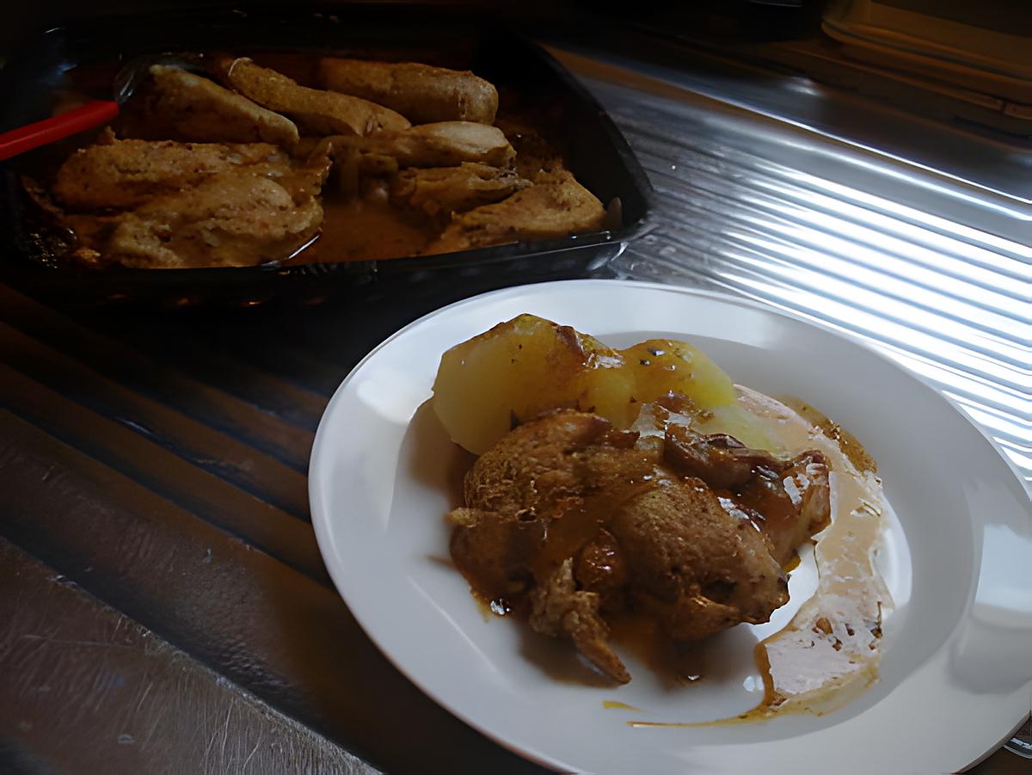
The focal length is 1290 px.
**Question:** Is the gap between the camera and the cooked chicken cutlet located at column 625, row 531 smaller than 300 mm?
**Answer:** no

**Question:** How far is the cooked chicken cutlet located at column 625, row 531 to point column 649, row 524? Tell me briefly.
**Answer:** Straight line: 9 mm.

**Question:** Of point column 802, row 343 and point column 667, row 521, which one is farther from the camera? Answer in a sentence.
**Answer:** It's point column 802, row 343.

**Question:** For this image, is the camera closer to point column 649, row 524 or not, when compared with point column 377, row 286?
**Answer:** yes

